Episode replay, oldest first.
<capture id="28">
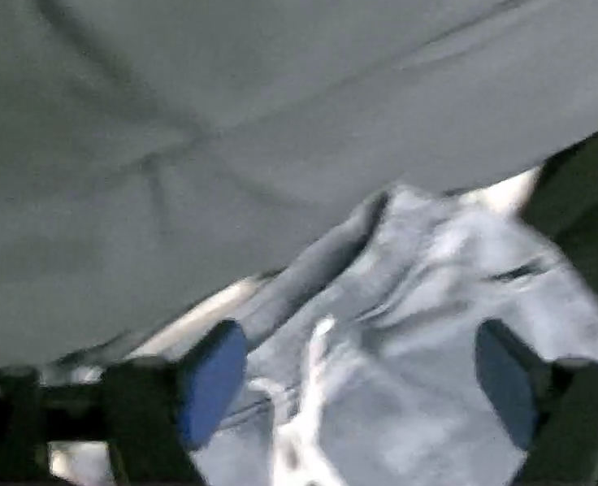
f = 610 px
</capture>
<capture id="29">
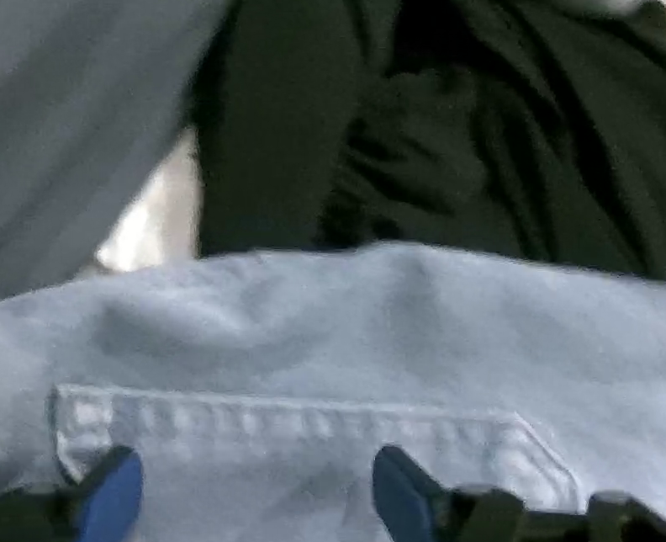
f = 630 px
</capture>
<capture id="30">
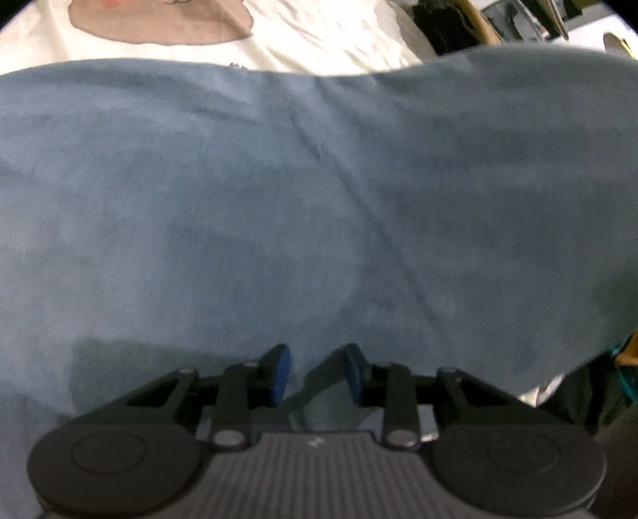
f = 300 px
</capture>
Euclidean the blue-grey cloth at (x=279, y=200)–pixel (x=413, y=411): 15cm
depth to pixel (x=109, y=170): 14cm
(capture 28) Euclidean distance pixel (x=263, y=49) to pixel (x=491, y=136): 23cm
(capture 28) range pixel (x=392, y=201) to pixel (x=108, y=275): 20cm
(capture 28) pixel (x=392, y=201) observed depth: 42cm
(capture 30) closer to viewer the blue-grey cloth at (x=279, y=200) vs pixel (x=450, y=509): Pixel (x=450, y=509)
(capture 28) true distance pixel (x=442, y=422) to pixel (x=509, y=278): 14cm
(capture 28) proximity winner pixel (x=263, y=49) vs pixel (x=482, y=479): Pixel (x=263, y=49)
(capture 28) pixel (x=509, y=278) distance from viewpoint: 48cm
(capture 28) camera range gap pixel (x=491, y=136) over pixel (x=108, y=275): 11cm
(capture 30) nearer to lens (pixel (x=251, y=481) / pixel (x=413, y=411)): Pixel (x=251, y=481)
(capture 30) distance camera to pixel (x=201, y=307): 15cm
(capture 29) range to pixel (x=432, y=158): 20cm
